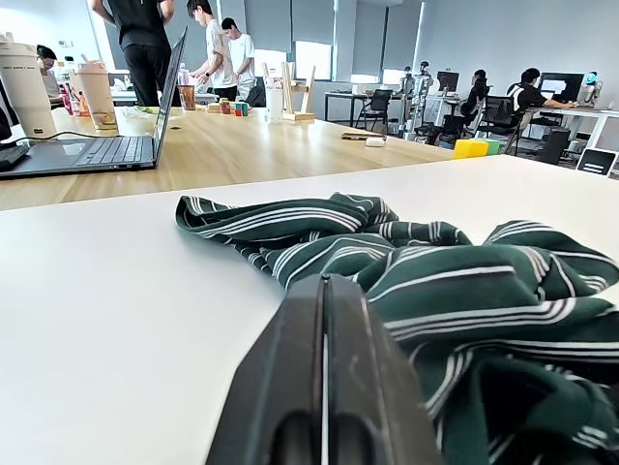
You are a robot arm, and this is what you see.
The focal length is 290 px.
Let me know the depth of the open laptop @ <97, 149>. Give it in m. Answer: 0.563
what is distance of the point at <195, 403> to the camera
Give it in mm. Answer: 150
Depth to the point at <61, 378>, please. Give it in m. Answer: 0.158
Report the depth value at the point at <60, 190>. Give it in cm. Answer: 40.5
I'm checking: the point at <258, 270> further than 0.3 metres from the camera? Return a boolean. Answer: False
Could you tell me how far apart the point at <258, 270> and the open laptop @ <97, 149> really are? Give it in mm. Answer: 541
